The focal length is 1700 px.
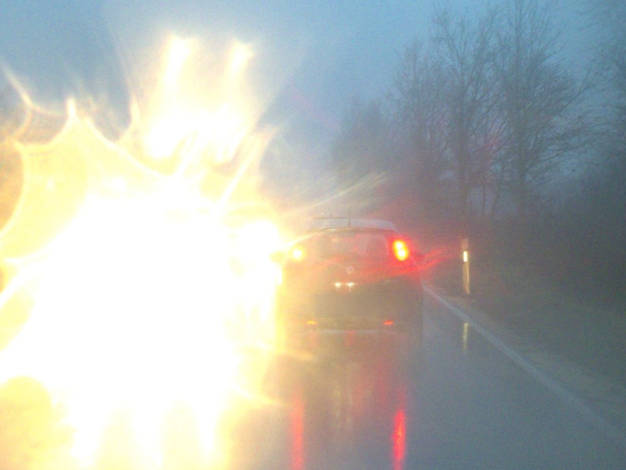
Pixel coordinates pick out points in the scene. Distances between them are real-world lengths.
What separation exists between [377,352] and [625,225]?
1542cm

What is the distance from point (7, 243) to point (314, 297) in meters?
14.7

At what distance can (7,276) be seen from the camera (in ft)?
104

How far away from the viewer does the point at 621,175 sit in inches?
1316

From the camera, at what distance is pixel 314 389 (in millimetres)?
18132

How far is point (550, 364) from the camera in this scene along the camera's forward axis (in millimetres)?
17634

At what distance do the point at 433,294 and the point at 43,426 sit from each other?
22.3 ft

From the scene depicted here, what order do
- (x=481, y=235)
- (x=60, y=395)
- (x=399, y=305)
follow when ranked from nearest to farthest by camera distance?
(x=60, y=395) → (x=399, y=305) → (x=481, y=235)

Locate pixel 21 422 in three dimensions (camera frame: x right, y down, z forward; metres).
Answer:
(-2.07, 1.32, 12.12)

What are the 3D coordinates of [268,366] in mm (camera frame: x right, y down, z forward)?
(-479, 1390, 18163)

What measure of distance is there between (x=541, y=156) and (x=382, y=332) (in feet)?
108

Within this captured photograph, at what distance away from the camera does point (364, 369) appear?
59.3 ft

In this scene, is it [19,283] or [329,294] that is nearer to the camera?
[329,294]

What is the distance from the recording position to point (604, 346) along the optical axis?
1934cm

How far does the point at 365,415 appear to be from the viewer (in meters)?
18.1

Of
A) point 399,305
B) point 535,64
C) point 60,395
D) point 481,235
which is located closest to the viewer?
point 60,395

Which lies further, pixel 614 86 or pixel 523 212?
pixel 523 212

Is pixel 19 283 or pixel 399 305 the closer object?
pixel 399 305

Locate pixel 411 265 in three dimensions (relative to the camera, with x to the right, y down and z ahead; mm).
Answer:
(1051, 326, 18202)

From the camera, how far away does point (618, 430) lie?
472 inches

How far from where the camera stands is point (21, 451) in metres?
11.1

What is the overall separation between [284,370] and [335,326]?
28.3 inches

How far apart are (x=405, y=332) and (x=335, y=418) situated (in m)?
1.18
